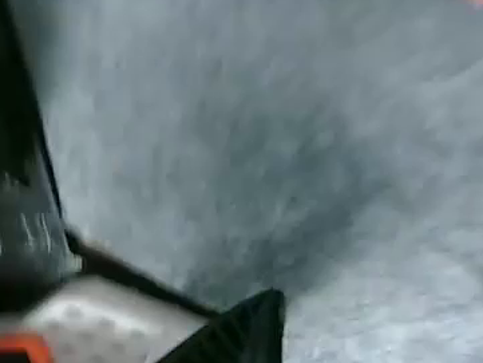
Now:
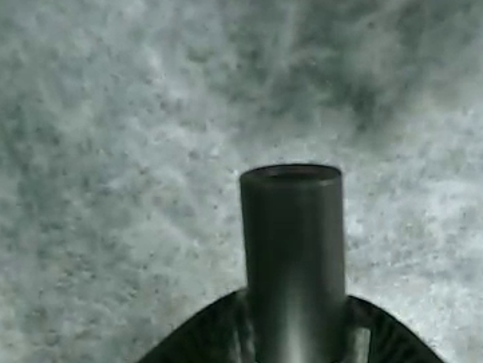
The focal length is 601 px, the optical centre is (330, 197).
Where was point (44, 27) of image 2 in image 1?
[374, 61]
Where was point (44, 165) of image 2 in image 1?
[320, 147]
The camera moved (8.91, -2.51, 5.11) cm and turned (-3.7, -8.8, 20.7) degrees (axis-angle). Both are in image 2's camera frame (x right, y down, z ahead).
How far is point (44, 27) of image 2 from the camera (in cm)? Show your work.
In image 1: (374, 61)
Lens distortion: small
Without the rotation = (374, 61) rotated by (3.7, 8.8, -20.7) degrees = (408, -6)
Disparity in x = 408 - 44 = 364 px
Pixels from centre = 408 - 330 = 78 px
Depth = (focal length * move right - pixels from centre * move ahead) / disparity = (601 * 8.91 - 78 * 5.11) / 364 = (5354.91 - 398.58) / 364 = 4956.33 / 364 = 13.6 cm
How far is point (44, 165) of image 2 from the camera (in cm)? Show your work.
In image 1: (320, 147)
Lens distortion: small
Without the rotation = (320, 147) rotated by (3.7, 8.8, -20.7) degrees = (387, 98)
Disparity in x = 387 - 44 = 343 px
Pixels from centre = 387 - 330 = 57 px
Depth = (focal length * move right - pixels from centre * move ahead) / disparity = (601 * 8.91 - 57 * 5.11) / 343 = (5354.91 - 291.27) / 343 = 5063.64 / 343 = 14.8 cm
